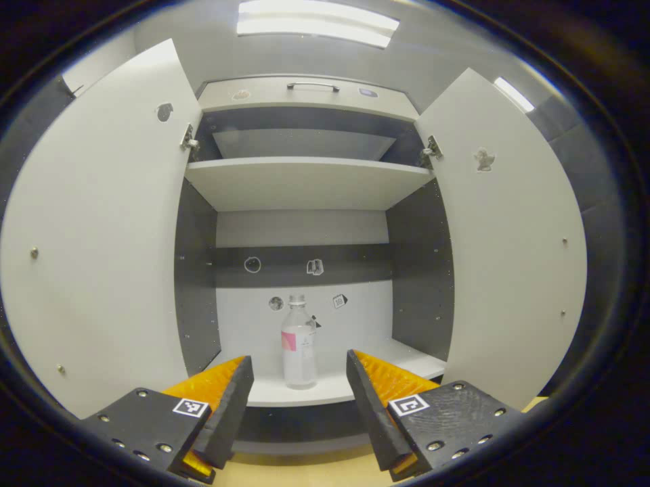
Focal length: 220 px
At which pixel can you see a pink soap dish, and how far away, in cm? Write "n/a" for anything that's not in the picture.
n/a
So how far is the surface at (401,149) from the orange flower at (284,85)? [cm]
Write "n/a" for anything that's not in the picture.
n/a
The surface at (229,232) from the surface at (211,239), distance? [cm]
6.3
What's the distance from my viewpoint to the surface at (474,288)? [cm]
30.2
